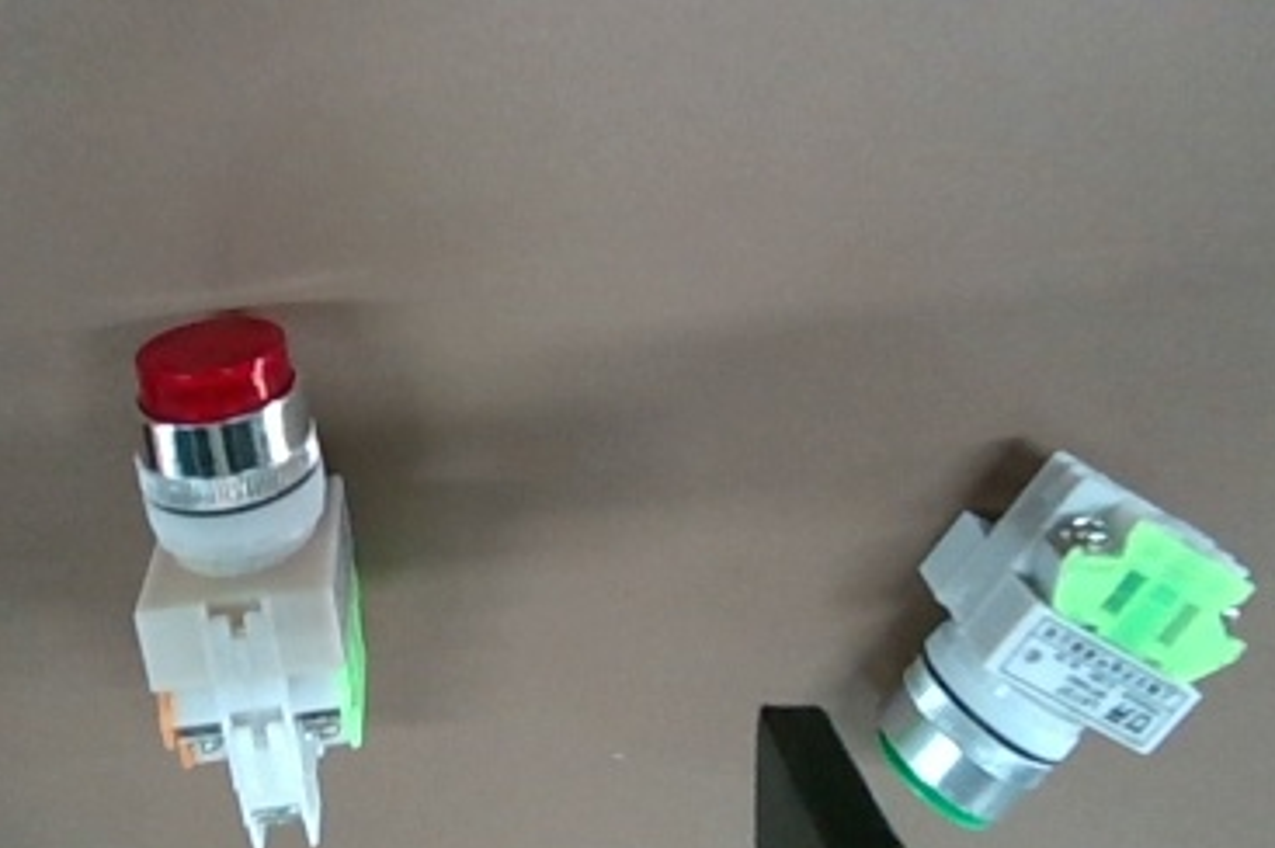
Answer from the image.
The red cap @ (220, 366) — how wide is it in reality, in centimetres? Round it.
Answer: 2 centimeters.
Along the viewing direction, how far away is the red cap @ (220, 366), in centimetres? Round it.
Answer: 20 centimeters.
